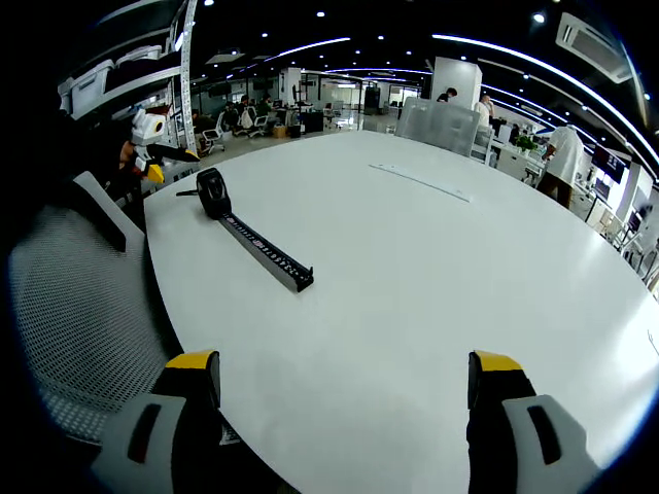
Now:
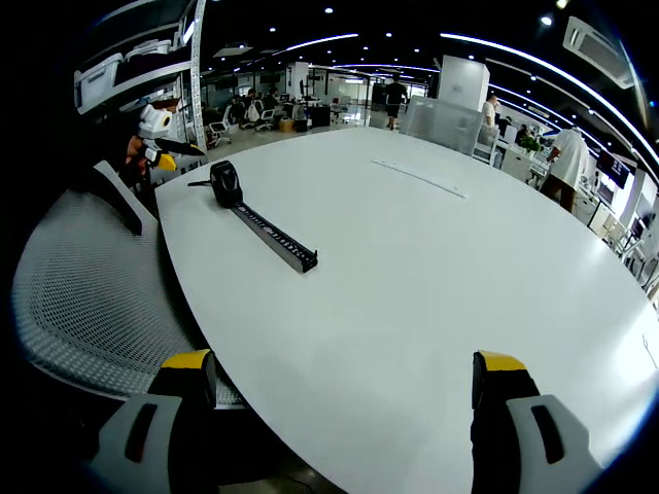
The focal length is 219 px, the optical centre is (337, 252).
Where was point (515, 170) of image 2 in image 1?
[510, 169]
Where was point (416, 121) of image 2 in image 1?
[411, 124]
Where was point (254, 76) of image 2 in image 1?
[247, 83]
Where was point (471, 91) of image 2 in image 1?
[463, 91]
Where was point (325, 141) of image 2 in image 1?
[319, 146]
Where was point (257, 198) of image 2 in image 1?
[246, 209]
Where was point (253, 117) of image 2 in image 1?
[247, 124]
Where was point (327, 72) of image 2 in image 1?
[320, 77]
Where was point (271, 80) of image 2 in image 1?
[264, 87]
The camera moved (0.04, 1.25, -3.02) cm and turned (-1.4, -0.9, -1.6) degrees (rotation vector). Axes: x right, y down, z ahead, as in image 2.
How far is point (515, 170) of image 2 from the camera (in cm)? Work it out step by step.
Match in image 1: (510, 169)
Lens distortion: too large to triangulate
Estimated depth ≈ 211.1 cm
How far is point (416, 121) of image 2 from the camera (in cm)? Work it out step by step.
Match in image 1: (411, 124)
Lens distortion: too large to triangulate
Estimated depth ≈ 103.4 cm
